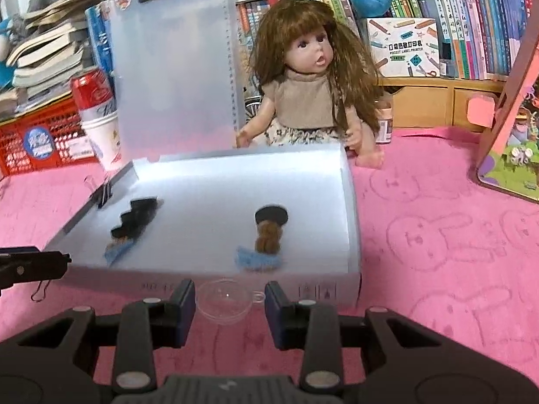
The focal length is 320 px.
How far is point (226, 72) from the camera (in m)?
0.448
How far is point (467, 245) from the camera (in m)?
0.237
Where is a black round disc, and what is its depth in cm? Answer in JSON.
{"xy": [275, 213], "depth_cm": 32.4}
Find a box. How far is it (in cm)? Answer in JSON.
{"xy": [403, 47], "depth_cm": 39.8}
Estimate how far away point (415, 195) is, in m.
0.318
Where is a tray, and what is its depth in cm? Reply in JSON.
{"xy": [212, 196], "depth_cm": 38.1}
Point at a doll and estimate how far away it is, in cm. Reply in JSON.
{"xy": [316, 72], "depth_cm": 38.1}
